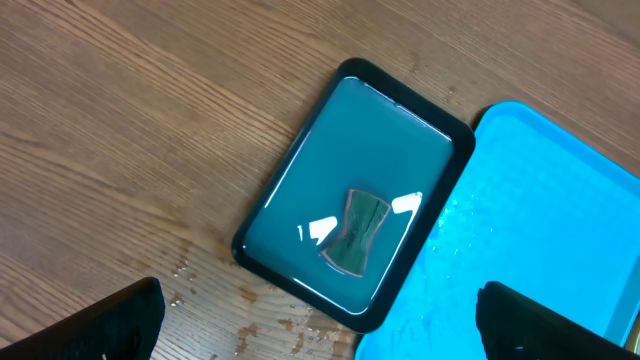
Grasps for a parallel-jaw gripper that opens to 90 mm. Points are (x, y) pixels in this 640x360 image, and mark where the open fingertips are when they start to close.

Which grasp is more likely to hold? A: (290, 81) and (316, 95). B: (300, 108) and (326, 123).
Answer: B

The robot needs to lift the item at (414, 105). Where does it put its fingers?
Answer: [[430, 189], [451, 197]]

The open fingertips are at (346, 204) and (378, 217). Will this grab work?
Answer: No

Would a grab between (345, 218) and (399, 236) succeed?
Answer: No

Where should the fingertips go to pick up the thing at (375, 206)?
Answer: [[328, 199], [396, 224]]

